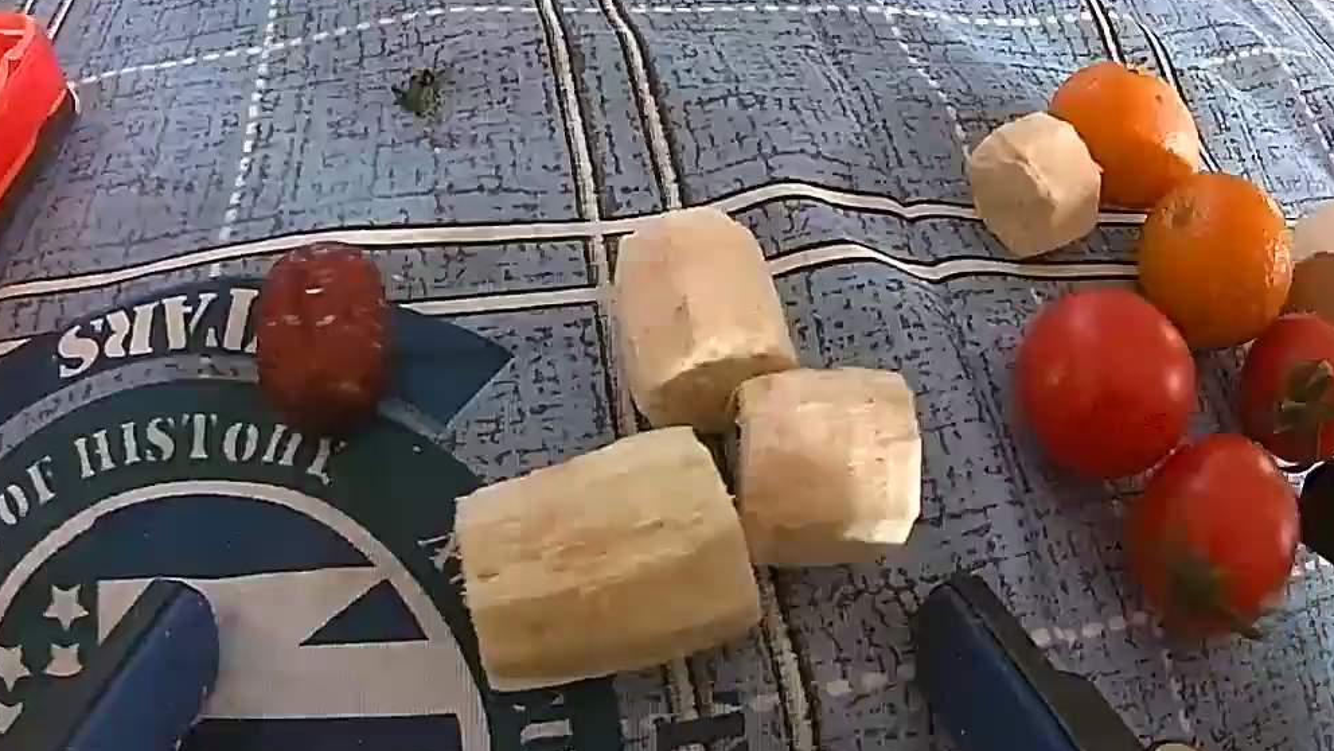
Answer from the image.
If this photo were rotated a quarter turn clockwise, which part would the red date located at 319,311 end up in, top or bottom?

Top

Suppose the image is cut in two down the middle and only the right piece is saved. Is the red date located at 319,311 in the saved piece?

No

